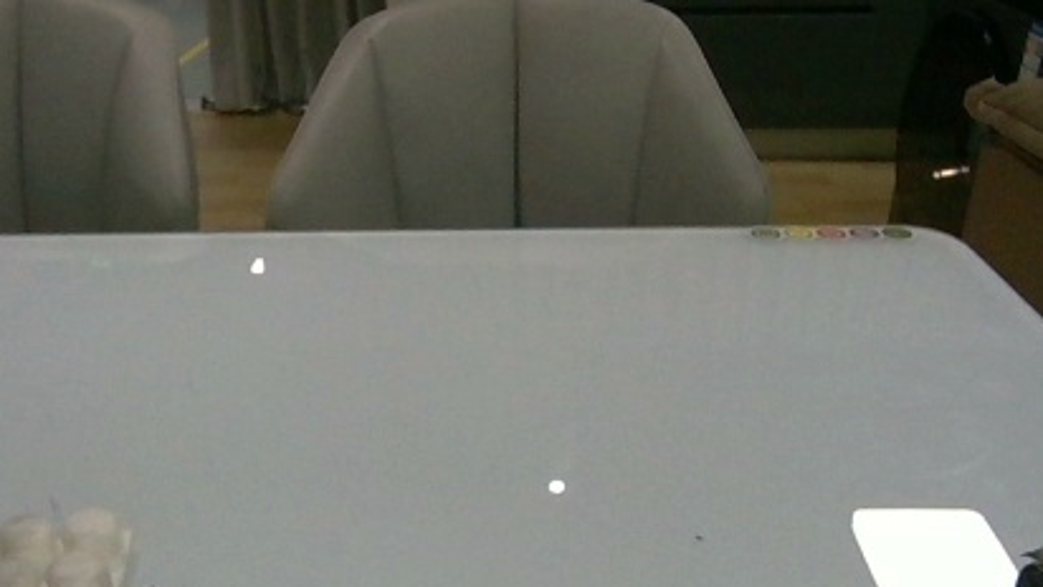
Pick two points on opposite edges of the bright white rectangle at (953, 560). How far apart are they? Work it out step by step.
True size ≈ 7.4 cm
Endpoints: (867, 560), (1011, 560)
Size in the image = 1011 − 867 = 144 px
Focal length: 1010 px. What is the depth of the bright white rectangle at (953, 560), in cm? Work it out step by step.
Depth = focal length × true size ÷ size in the image = 1010 × 7.4 ÷ 144 = 51.9 cm
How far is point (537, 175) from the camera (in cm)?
98.1
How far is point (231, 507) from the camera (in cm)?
54.9
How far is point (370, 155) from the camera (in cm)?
95.9
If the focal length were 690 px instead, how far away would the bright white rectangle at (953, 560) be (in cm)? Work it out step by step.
Depth = focal length × true size ÷ size in the image = 690 × 7.4 ÷ 144 = 35.5 cm
